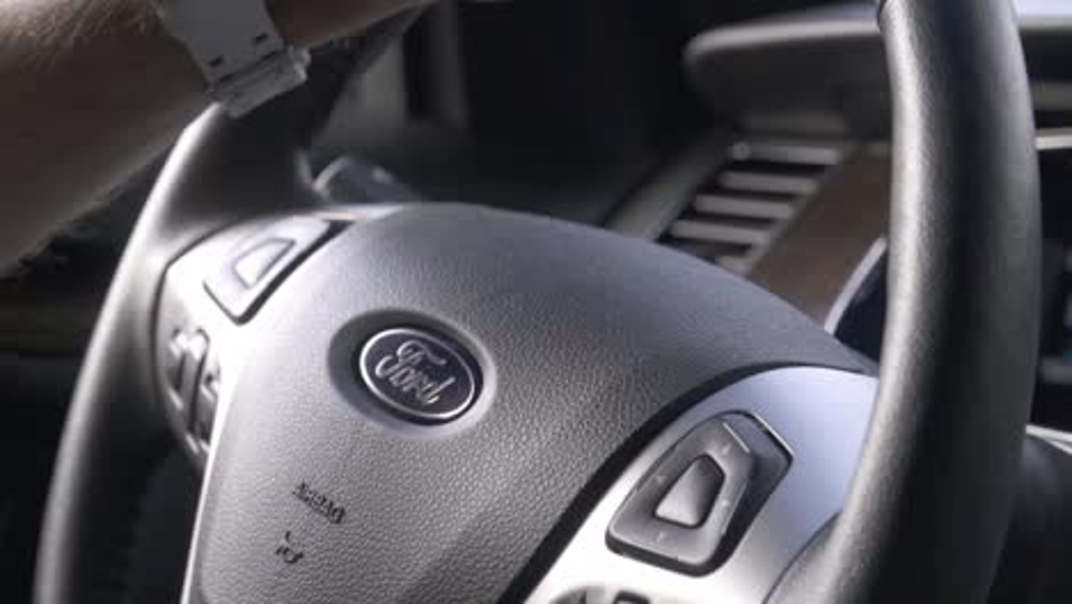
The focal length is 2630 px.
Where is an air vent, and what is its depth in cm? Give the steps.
Pixel: (750, 202)
Endpoints: (681, 250), (837, 145)
Size in the image = sqrt((837 - 681)^2 + (250 - 145)^2) = 188 px
True size ≈ 11.0 cm
Depth = focal length * true size / size in the image = 2630 * 11.0 / 188 = 153.9 cm
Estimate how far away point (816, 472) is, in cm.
93.8
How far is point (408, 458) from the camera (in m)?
1.025
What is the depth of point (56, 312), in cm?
172.3
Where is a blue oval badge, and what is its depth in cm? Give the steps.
Pixel: (420, 374)
Endpoints: (363, 351), (475, 396)
Size in the image = sqrt((475 - 363)^2 + (396 - 351)^2) = 121 px
True size ≈ 4.9 cm
Depth = focal length * true size / size in the image = 2630 * 4.9 / 121 = 106.5 cm
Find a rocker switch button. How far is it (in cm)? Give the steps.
Pixel: (692, 495)
Endpoints: (672, 520), (715, 465)
Size in the image = sqrt((715 - 672)^2 + (520 - 465)^2) = 70 px
True size ≈ 2.5 cm
Depth = focal length * true size / size in the image = 2630 * 2.5 / 70 = 93.9 cm
